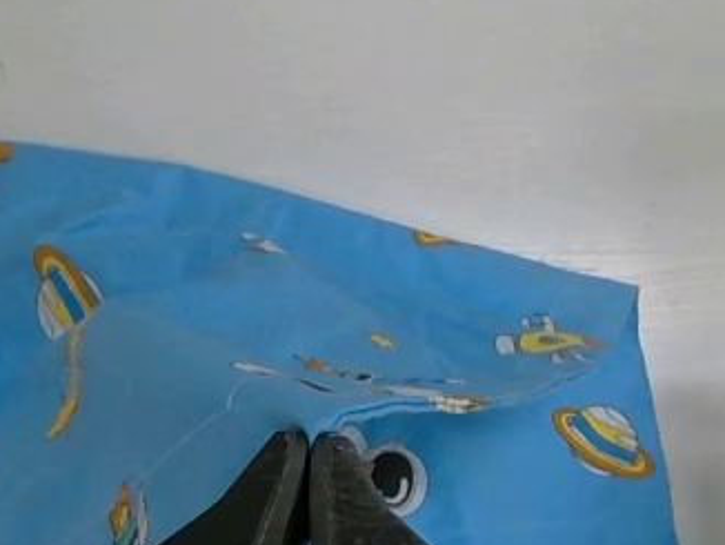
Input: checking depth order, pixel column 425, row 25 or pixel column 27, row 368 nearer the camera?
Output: Pixel column 27, row 368
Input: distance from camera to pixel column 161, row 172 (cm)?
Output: 47.2 cm
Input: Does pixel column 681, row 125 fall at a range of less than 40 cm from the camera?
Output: No
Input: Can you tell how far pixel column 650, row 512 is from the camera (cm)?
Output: 46.1 cm
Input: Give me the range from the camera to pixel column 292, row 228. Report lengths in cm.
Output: 47.8 cm
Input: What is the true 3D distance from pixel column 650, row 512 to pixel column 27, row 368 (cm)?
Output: 33.2 cm
